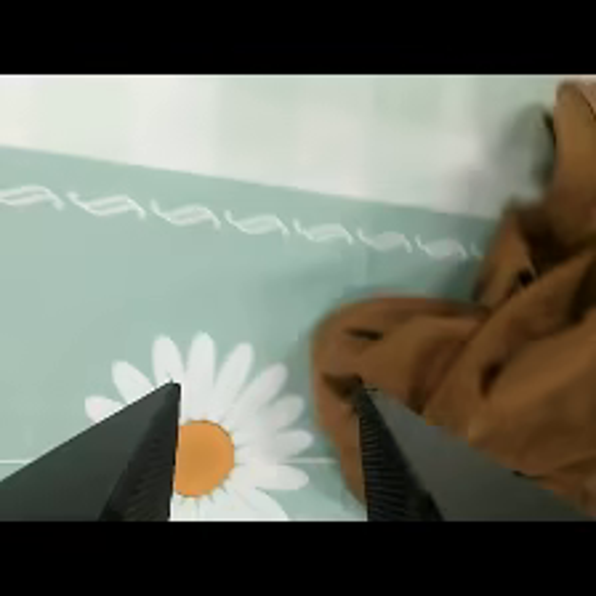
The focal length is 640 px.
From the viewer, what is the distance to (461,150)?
1.108 feet

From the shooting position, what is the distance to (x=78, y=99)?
268 mm

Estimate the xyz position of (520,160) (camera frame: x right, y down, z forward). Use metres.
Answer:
(0.133, -0.081, 0.352)

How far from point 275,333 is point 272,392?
0.095ft

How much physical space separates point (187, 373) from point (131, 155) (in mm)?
101

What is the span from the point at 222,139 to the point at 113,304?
89 millimetres

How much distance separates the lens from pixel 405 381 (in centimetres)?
32.2

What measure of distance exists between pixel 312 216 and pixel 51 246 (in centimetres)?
12.1

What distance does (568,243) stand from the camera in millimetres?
340

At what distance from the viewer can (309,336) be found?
0.316 metres

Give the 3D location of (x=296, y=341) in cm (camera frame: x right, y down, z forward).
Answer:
(0.9, 1.6, 31.4)

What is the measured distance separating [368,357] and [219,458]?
3.44 inches

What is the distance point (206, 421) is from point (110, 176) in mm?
120

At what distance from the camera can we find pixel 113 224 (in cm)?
27.8

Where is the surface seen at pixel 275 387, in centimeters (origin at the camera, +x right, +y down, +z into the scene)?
(-0.1, 3.8, 31.2)

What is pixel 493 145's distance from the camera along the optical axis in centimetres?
34.5

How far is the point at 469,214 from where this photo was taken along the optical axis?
1.127ft

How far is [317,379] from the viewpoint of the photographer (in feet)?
1.027
